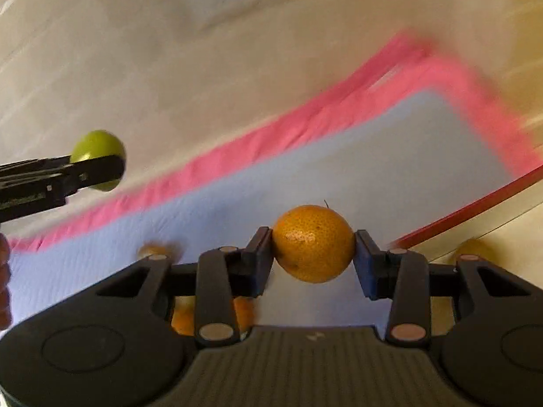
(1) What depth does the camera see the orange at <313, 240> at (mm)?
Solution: Maybe 121 millimeters.
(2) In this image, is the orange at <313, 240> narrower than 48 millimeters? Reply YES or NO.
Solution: YES
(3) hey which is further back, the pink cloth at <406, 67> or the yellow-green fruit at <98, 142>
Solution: Probably the pink cloth.
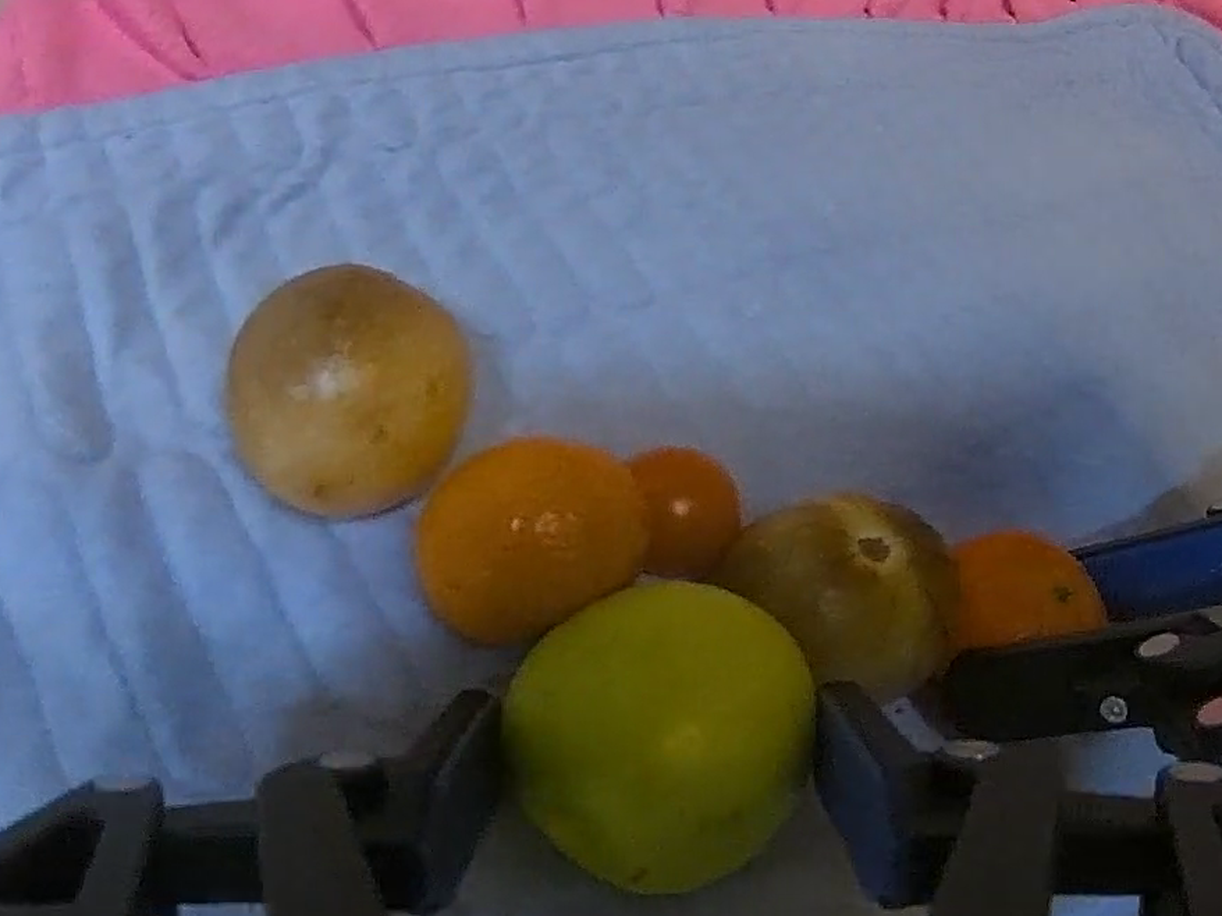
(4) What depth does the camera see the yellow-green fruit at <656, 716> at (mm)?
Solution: Maybe 133 millimeters.
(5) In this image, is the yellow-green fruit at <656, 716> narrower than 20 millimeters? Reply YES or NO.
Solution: NO
